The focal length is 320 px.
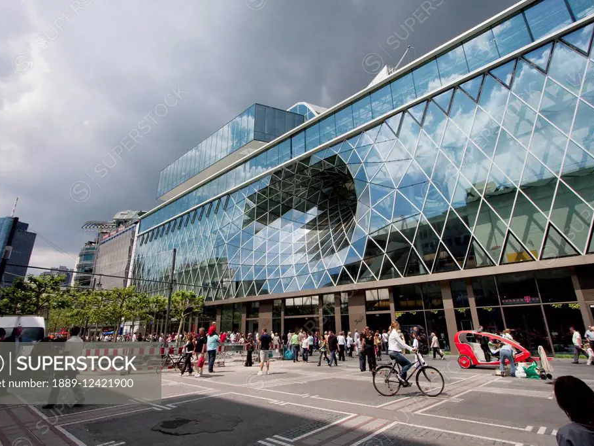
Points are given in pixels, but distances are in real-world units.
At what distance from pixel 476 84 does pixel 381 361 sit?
1981 centimetres

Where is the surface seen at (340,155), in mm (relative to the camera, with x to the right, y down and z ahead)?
(4175, -6440, 29905)

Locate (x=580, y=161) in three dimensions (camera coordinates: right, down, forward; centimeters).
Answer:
(1577, -340, 1717)

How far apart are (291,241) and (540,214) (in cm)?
2329

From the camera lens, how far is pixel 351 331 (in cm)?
2624

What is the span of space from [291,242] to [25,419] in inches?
1145

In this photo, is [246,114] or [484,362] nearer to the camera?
[484,362]

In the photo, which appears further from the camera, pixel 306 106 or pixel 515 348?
pixel 306 106

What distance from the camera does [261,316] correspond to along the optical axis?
3407 centimetres

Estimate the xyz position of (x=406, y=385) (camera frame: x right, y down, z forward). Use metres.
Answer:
(3.07, 4.53, 8.73)

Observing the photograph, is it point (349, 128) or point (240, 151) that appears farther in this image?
point (240, 151)

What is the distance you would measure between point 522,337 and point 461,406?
15114 mm

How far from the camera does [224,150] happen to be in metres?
45.4

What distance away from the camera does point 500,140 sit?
20.2 m

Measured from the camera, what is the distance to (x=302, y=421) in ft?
21.3

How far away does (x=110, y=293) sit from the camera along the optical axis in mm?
40177

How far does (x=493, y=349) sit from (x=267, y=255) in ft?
82.8

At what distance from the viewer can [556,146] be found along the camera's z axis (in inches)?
711

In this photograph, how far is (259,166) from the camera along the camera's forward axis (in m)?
38.1

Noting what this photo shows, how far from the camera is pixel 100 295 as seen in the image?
41034mm

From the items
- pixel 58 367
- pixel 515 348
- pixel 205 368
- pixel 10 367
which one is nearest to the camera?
pixel 58 367

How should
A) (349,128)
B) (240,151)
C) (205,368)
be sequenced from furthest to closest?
(240,151) → (349,128) → (205,368)

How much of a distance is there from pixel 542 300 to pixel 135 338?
125 ft
